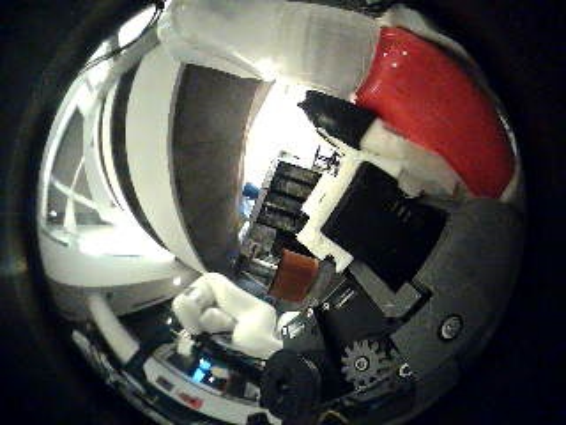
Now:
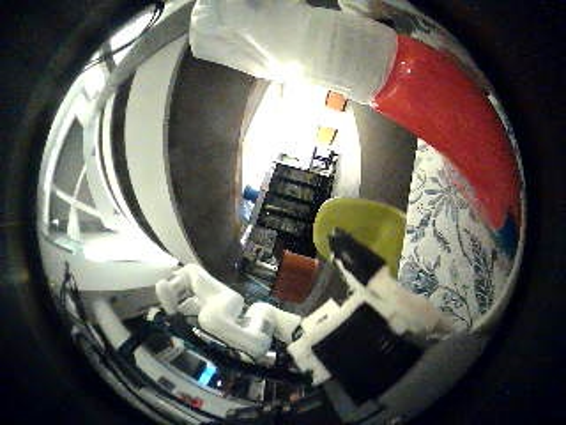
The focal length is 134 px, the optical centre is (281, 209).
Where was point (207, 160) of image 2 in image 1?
[210, 156]
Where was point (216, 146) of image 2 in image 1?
[219, 143]
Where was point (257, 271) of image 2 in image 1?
[253, 269]
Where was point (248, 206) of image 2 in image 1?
[248, 203]
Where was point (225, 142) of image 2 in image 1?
[228, 140]
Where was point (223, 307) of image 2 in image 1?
[264, 323]
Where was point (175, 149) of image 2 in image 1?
[179, 146]
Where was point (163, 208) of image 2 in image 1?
[163, 205]
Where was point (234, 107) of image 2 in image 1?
[239, 102]
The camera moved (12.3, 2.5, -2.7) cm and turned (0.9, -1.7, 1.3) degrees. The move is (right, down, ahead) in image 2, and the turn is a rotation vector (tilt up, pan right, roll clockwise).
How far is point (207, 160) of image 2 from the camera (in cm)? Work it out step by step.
Match in image 1: (210, 156)
Lens distortion: too large to triangulate
Depth ≈ 184.6 cm
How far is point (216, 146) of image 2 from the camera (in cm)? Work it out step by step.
Match in image 1: (219, 143)
Lens distortion: too large to triangulate
Depth ≈ 190.2 cm
